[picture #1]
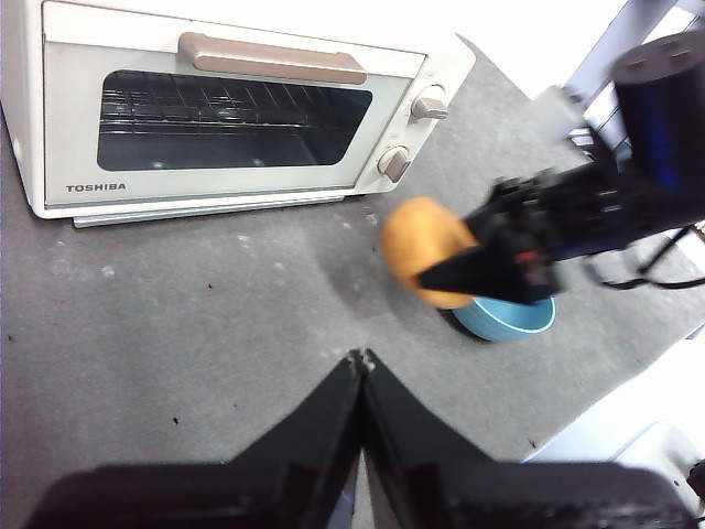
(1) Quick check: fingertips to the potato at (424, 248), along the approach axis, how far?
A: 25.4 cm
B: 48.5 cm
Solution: A
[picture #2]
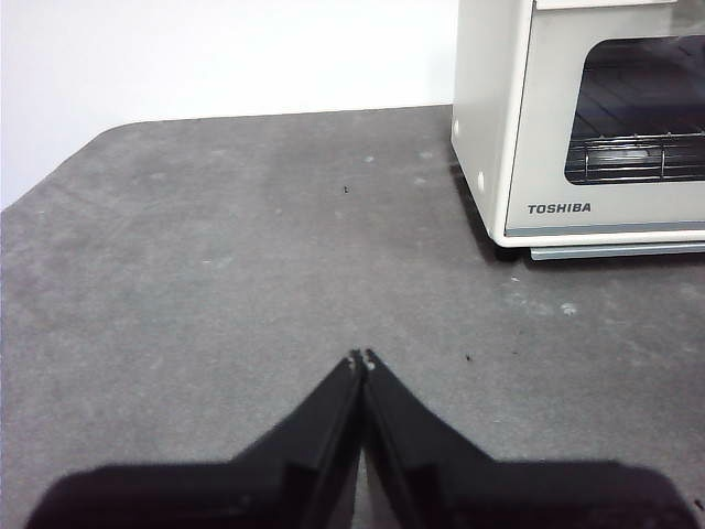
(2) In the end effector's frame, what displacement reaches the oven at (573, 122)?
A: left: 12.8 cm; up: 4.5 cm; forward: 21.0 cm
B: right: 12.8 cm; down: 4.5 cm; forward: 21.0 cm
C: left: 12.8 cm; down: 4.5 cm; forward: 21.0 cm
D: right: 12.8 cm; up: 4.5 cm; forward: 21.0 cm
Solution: D
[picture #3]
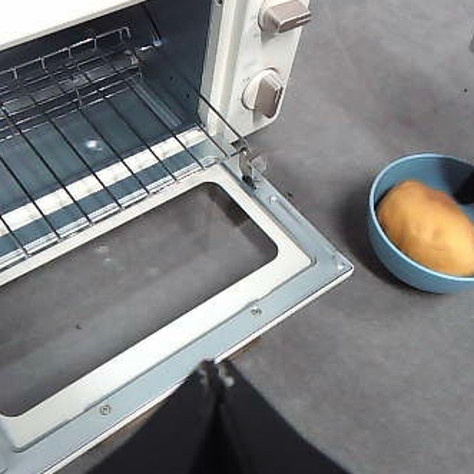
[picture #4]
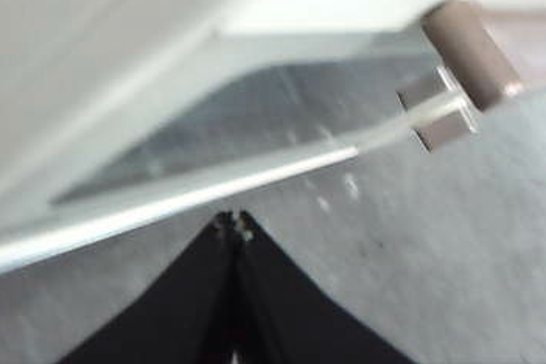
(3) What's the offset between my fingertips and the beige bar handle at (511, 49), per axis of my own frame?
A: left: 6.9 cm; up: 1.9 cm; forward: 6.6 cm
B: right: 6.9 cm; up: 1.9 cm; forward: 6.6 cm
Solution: B
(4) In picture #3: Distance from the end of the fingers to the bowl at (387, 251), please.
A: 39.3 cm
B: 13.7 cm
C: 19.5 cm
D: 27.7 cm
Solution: A
